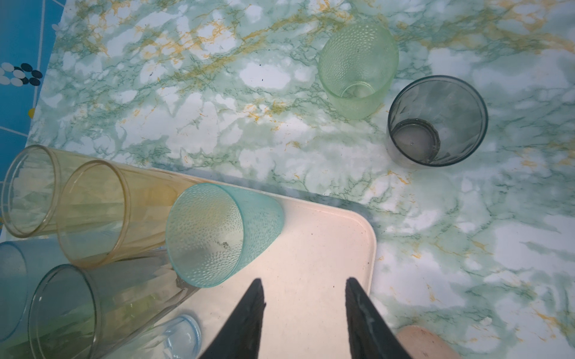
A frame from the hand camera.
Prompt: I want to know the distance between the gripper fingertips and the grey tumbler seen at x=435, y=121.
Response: approx. 22.9 centimeters

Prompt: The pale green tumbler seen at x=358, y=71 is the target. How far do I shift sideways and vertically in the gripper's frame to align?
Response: right 7.2 centimeters and up 8.3 centimeters

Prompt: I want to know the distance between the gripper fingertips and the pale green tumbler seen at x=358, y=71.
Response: approx. 24.4 centimeters

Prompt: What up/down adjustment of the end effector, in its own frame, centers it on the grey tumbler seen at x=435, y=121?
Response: up 3.7 centimeters

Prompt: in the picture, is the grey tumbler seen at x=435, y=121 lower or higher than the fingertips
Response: higher

